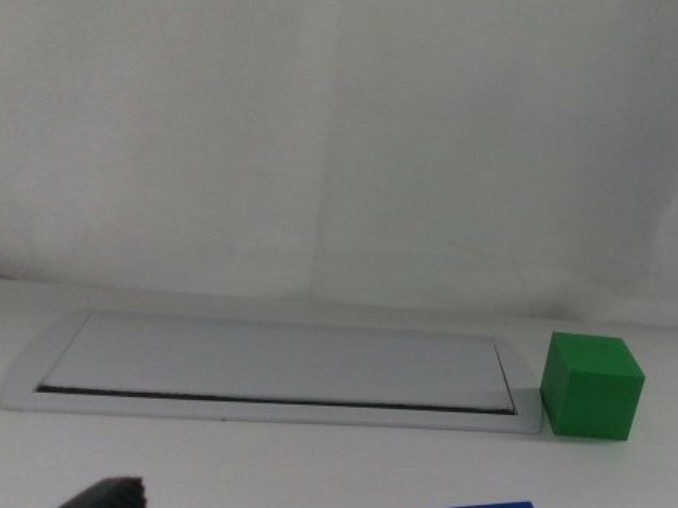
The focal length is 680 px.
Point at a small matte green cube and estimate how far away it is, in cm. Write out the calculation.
Location: (593, 385)
Opposite edges: (587, 436), (597, 336)
Size in the image = sqrt((597 - 587)**2 + (436 - 336)**2) = 100 px
Real size ~ 6.6 cm
Depth = focal length * real size / size in the image = 680 * 6.6 / 100 = 44.9 cm
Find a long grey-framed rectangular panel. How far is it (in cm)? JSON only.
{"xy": [267, 373], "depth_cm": 45.6}
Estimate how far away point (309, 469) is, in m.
0.379
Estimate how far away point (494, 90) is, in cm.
51.2
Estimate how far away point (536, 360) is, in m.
0.518
